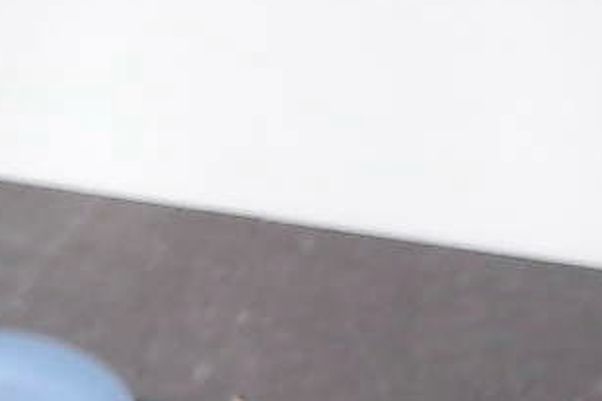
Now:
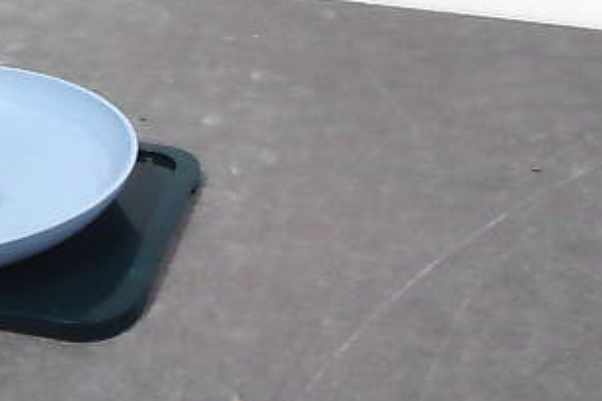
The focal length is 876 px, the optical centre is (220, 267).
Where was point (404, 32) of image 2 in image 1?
[374, 264]
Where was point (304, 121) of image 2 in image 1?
[285, 372]
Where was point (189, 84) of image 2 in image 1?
[183, 330]
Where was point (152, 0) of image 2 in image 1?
[149, 229]
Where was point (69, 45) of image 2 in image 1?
[75, 285]
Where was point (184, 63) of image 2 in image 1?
[177, 303]
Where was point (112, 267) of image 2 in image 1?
out of view
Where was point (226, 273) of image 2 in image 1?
out of view
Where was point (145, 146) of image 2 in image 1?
out of view
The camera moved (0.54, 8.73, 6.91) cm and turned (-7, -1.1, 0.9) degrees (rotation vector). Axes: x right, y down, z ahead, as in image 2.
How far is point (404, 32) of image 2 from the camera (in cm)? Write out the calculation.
Same point in image 1: (374, 264)
Lens distortion: small
Without the rotation = (374, 264) rotated by (7, 1.1, -0.9) degrees = (392, 154)
Shift in y = 154 - 32 = 122 px
Pixels from centre = 154 - 267 = -113 px
Depth = (focal length * move down - pixels from centre * move ahead) / shift = (876 * 8.73 - (-113) * 6.91) / 122 = (7647.48 - (-780.83)) / 122 = 8428.31 / 122 = 69.1 cm
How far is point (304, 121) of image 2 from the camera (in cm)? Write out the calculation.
Same point in image 1: (285, 372)
Lens distortion: small
Without the rotation = (285, 372) rotated by (7, 1.1, -0.9) degrees = (302, 263)
Shift in y = 263 - 121 = 142 px
Pixels from centre = 263 - 267 = -4 px
Depth = (focal length * move down - pixels from centre * move ahead) / shift = (876 * 8.73 - (-4) * 6.91) / 142 = (7647.48 - (-27.64)) / 142 = 7675.12 / 142 = 54.1 cm
